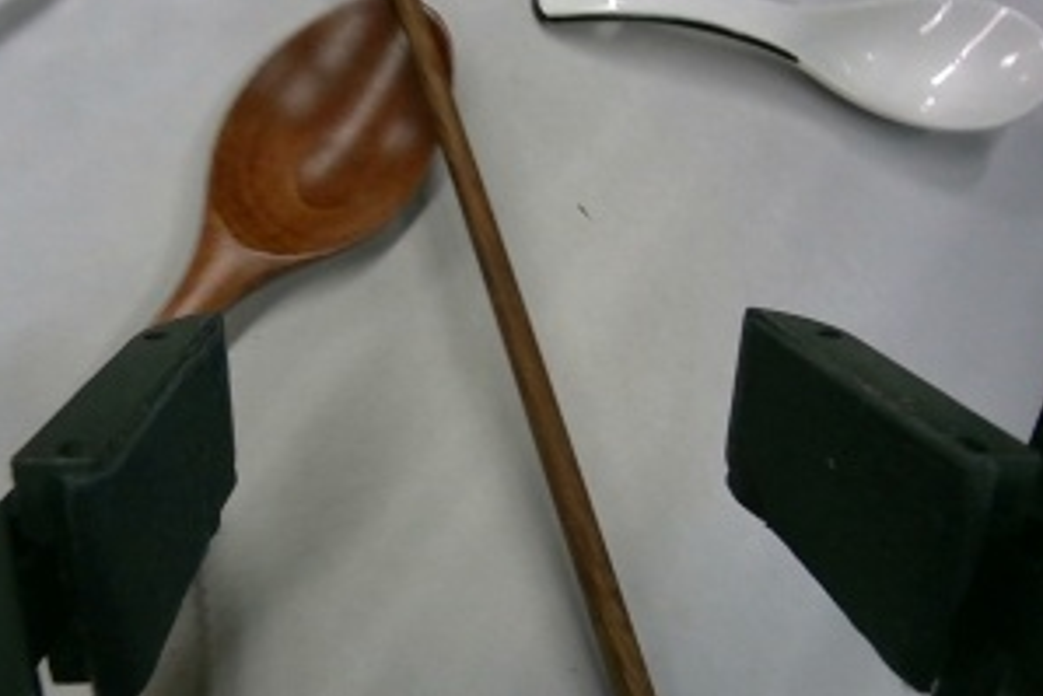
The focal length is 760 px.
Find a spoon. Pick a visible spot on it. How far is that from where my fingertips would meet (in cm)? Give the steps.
Where the fingertips would meet: at (486, 355), depth: about 11.4 cm
Spoon: at (323, 155), depth: about 15.2 cm
Forward = object depth - fingertip depth = 15.2 - 11.4 = 3.8 cm
Right of the fingertips: about -2.9 cm
Down from the fingertips: about -3.7 cm
Straight-line distance = sqrt(forward^2 + right^2 + down^2) = sqrt(3.8^2 + (-2.9)^2 + (-3.7)^2) = 6.0 cm
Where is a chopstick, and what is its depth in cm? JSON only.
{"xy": [628, 669], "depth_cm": 14.2}
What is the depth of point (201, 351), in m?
0.090
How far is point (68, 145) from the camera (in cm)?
15.7
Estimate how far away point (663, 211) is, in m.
0.183
